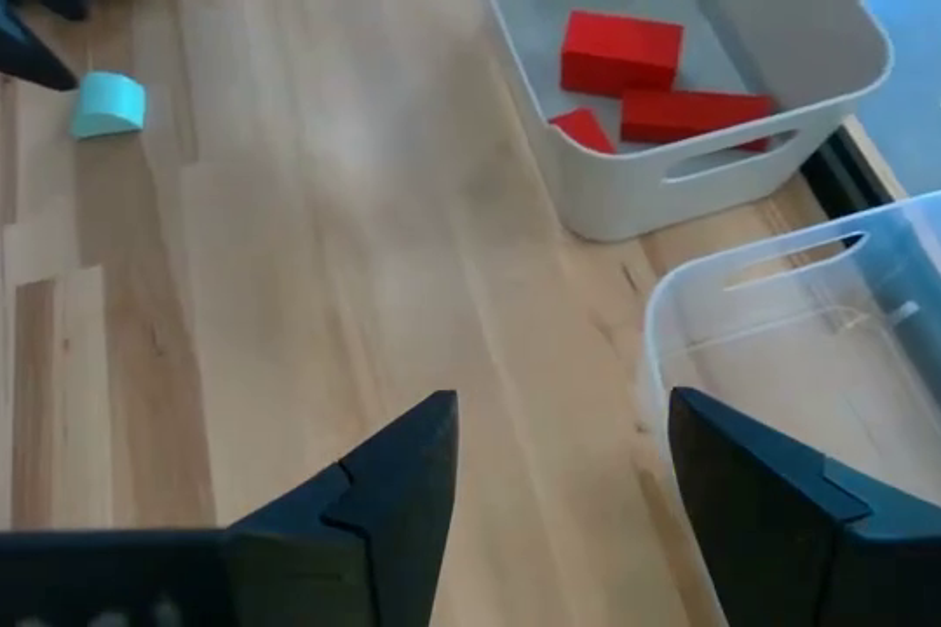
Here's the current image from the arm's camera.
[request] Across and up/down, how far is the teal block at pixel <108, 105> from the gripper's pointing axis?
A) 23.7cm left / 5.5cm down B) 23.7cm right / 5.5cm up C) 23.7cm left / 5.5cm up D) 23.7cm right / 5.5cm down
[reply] C
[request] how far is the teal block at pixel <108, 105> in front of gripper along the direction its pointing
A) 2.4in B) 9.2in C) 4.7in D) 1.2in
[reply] B
